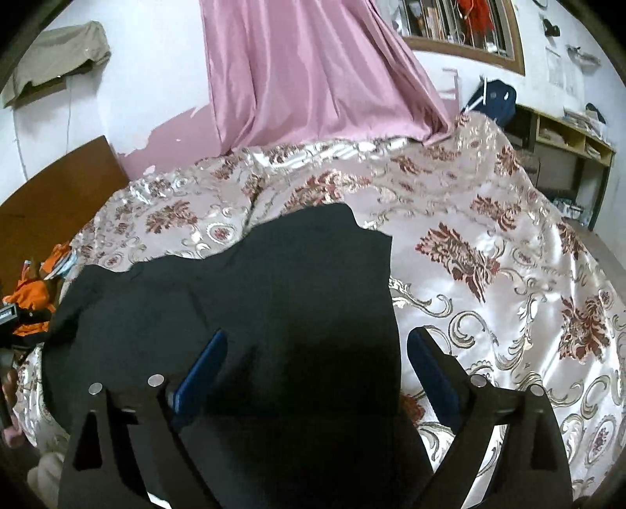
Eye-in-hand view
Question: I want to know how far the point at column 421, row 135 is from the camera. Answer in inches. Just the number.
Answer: 33.3

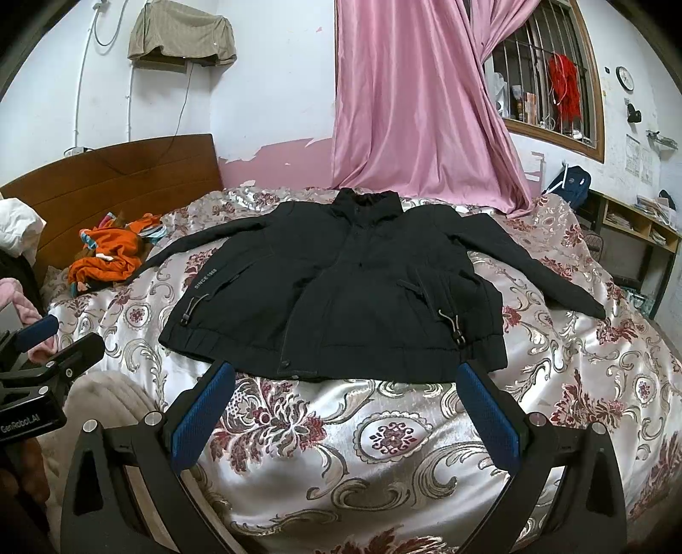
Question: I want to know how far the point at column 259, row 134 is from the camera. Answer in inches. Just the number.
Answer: 57.2

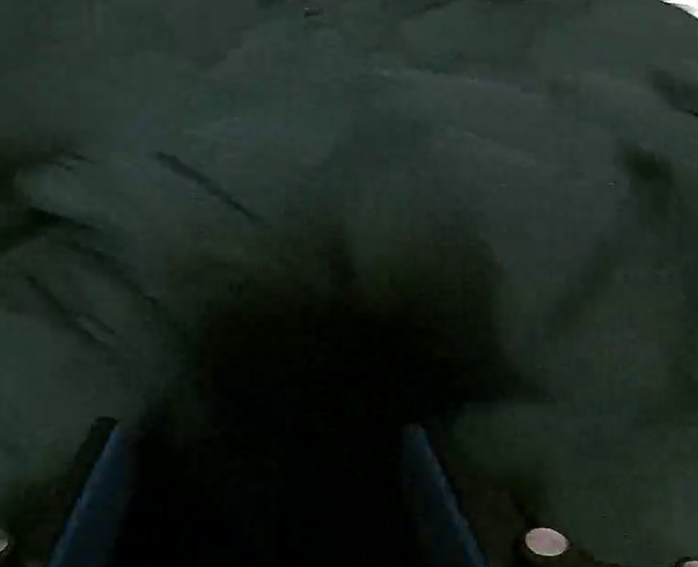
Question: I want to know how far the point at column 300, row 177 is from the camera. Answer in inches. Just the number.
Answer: 7.8

